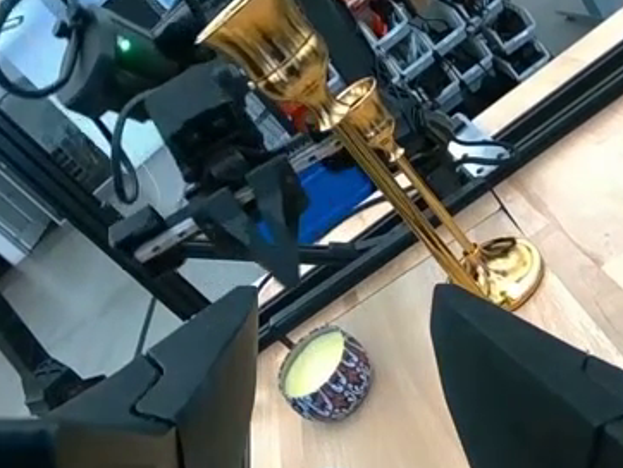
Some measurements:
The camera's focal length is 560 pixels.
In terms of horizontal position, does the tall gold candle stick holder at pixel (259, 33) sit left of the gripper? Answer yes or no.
Yes.
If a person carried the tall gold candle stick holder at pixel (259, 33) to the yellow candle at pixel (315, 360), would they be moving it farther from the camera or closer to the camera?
Farther.
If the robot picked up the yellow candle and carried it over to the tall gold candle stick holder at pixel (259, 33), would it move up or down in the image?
Up.
